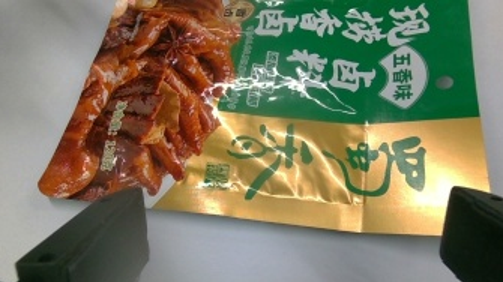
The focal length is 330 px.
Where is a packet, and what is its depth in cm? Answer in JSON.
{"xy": [283, 111], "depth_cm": 17.9}
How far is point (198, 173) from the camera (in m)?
0.173
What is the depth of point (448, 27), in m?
0.177
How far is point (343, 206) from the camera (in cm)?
15.7
